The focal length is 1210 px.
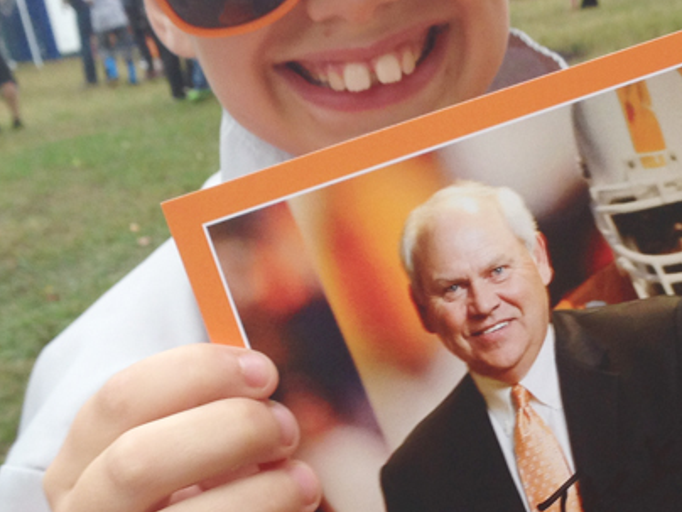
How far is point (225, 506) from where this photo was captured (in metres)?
0.81

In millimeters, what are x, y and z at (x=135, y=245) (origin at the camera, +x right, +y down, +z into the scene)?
(-1141, -53, 6995)

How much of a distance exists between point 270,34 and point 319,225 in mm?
371

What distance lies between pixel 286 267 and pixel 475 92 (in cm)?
42

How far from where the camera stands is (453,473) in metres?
0.85

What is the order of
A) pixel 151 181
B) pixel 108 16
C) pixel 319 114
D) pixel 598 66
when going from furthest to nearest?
pixel 108 16, pixel 151 181, pixel 319 114, pixel 598 66

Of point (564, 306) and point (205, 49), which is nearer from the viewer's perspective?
point (564, 306)

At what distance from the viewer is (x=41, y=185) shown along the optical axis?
9.55 meters

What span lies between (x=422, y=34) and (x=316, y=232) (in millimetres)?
390

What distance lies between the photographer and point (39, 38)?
23757 millimetres

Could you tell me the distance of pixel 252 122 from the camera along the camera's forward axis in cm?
121

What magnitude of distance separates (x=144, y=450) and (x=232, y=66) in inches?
19.1

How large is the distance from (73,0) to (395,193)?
17.2 m

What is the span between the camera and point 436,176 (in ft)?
2.70

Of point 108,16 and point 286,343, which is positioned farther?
point 108,16

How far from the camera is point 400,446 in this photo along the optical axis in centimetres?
85

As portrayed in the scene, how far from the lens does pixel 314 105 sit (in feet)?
3.81

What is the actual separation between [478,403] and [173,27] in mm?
599

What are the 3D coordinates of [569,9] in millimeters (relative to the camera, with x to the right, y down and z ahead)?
(2507, -2699, 13139)

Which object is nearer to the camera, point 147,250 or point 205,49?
point 205,49

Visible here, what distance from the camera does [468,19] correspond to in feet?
3.76

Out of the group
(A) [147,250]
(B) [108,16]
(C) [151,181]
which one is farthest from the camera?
(B) [108,16]

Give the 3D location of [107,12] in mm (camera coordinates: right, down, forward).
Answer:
(-2937, -3085, 15970)
